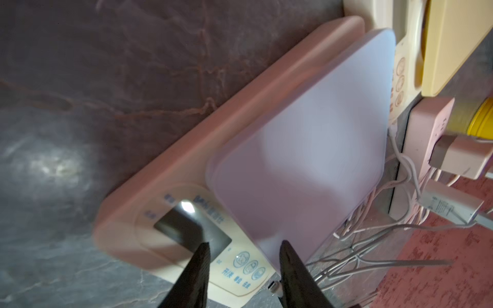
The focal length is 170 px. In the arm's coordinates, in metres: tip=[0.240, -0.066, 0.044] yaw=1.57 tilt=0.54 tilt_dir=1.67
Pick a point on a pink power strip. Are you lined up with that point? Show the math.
Pink power strip: pixel (430, 113)
Spot straight below the gripper: (234, 234)
Offset right in the picture: about 0.264 m
Offset up in the picture: about 0.040 m
Picture right, in the arm's axes = (cos(yaw), sin(yaw)) = (cos(1.57), sin(1.57)) = (0.001, 1.000)
Picture up, in the arm's axes = (-sin(yaw), cos(yaw)) = (-1.000, 0.001)
Move = offset right * picture right + offset up * picture up = 0.264 * (0.001, 1.000) + 0.040 * (-1.000, 0.001) = (-0.040, 0.264) m
Target = tip + move = (0.240, -0.066) + (-0.040, 0.264) = (0.200, 0.198) m
Distance to move = sqrt((-0.040)^2 + 0.264^2) = 0.267 m
Lined up (within 0.02 m)? 0.267 >= 0.02, so no
